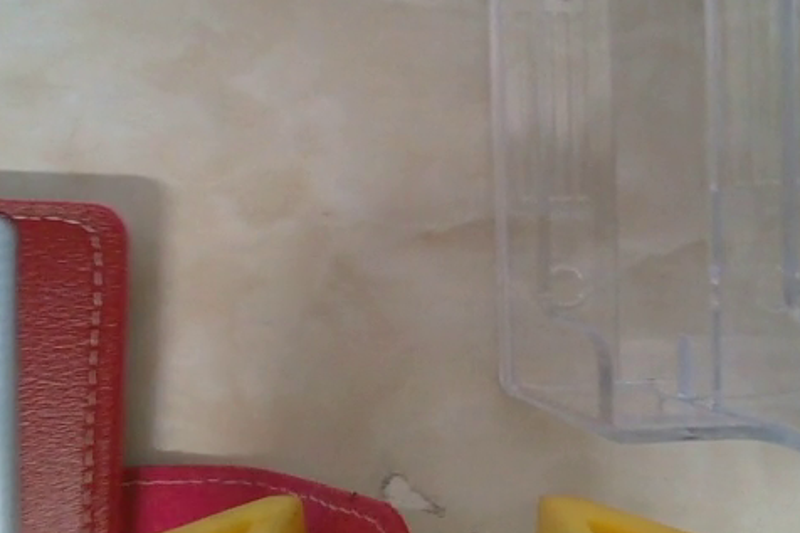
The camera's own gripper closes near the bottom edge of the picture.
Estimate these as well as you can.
Along the approach vector, what's the offset from the TCP to the red card holder at x=73, y=242? Reply in plain English.
Around 1.8 cm to go.
In camera terms, does the TCP go up or down to point at the red card holder at x=73, y=242? Reply in plain English.
Up from the camera's view.
Would lining up on the red card holder at x=73, y=242 mean heading right?
no
